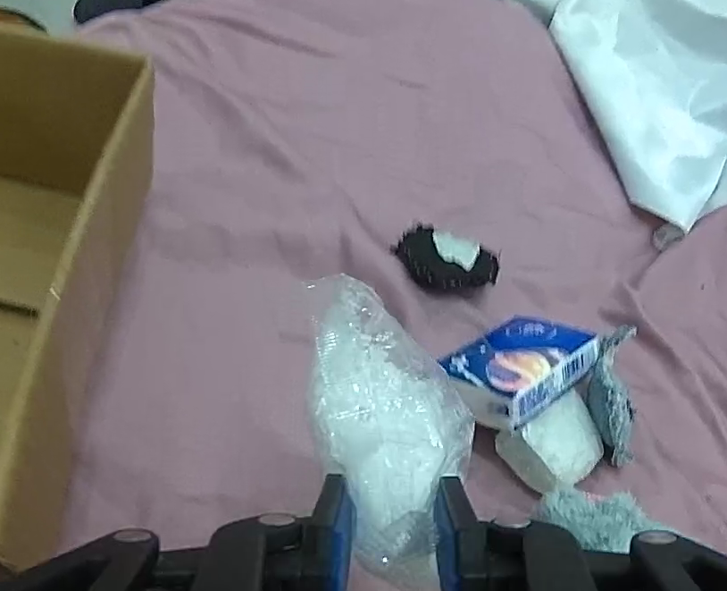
Q1. Can you see whether pixel <272, 27> or pixel <408, 269> is farther from the camera?
A1. pixel <272, 27>

Q2. Where in the image can you see the pink bedsheet?
A2. <313, 120>

Q3. Tell me the distance from the viewpoint to the grey plush at pixel <614, 403>. Give it in mm. No need to be exact. Leave out the unit.
A3. 280

Q4. Point to a blue carton.
A4. <524, 371>

Q5. Need the farther of pixel <79, 206> and pixel <673, 7> from the camera.
A5. pixel <673, 7>

